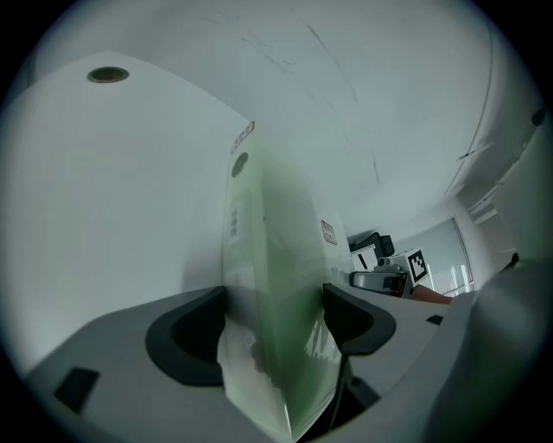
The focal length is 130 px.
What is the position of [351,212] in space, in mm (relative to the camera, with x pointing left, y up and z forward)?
(-739, 95, 1187)

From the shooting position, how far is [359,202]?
1.026m

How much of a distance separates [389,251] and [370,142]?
1.822 metres

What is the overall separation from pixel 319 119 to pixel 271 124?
7.66 inches

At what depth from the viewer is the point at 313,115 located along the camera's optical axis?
1.374 ft

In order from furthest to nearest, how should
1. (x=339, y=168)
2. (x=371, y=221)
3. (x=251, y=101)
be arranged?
(x=371, y=221), (x=339, y=168), (x=251, y=101)

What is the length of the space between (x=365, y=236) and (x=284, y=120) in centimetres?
225.4

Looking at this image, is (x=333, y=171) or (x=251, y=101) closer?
(x=251, y=101)

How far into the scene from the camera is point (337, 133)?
49.2 cm

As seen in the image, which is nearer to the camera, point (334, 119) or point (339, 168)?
point (334, 119)

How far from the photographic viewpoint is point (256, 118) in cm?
41.5

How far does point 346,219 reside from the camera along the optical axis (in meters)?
1.311

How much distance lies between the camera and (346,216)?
1.255 m

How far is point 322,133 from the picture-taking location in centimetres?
49.3

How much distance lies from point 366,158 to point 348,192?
312mm

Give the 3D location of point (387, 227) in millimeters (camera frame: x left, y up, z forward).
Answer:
(-1830, -85, 1772)

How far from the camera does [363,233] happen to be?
6.036ft
